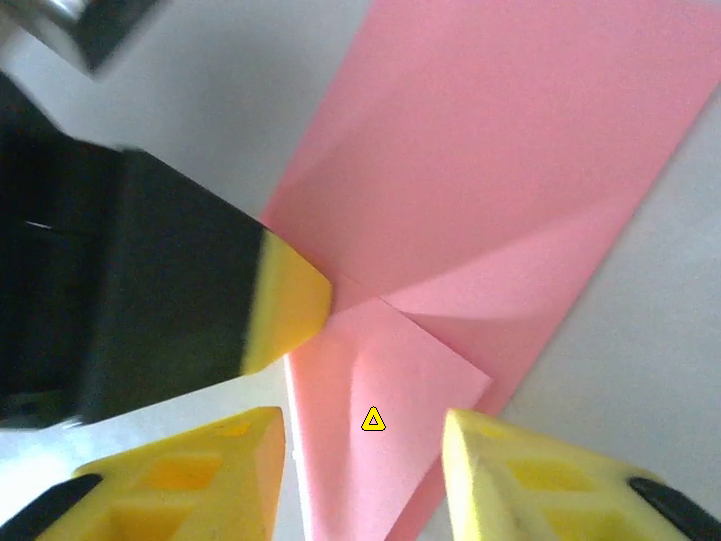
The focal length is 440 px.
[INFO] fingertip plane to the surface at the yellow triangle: 3.2 centimeters.
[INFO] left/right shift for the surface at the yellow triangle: 0.3 centimeters to the right.
